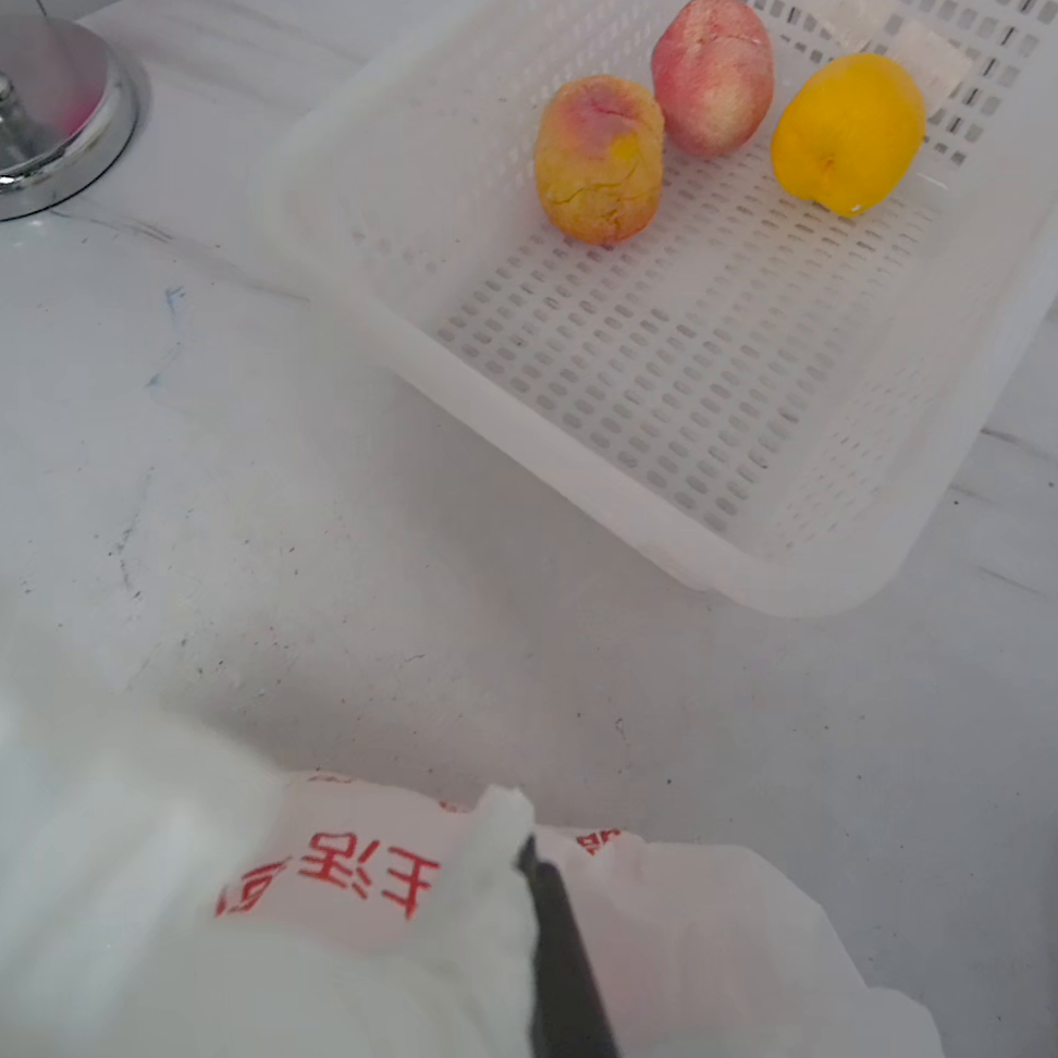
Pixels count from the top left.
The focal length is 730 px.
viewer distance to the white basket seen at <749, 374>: 37.2 centimetres
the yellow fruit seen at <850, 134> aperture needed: 6.8 centimetres
